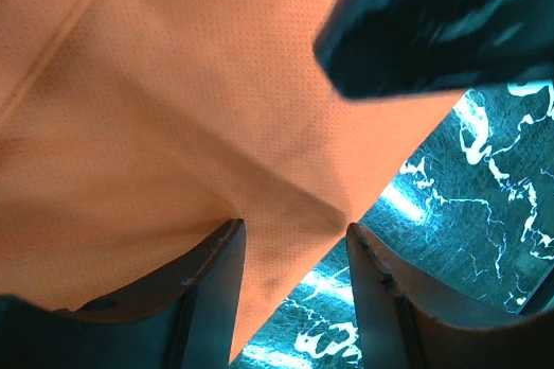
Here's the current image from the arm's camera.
### Looking at the image, is the orange cloth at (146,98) situated on the gripper's left or right?
Left.

### Robot, how far forward along the gripper's pointing direction is the orange cloth from your fingertips (inches)?
0.2 inches.

